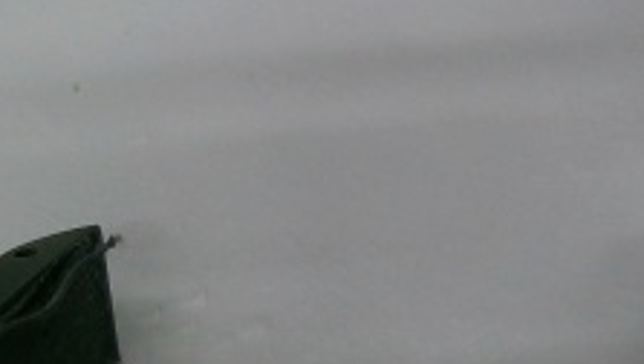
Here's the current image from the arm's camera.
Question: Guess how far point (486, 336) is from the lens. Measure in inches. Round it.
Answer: 4 in

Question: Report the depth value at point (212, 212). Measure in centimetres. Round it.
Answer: 11 cm

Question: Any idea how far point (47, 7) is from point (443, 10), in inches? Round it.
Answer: 3 in

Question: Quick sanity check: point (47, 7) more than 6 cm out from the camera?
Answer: yes

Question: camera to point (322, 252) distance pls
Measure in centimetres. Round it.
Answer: 10 cm

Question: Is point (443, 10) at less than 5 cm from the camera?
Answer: no

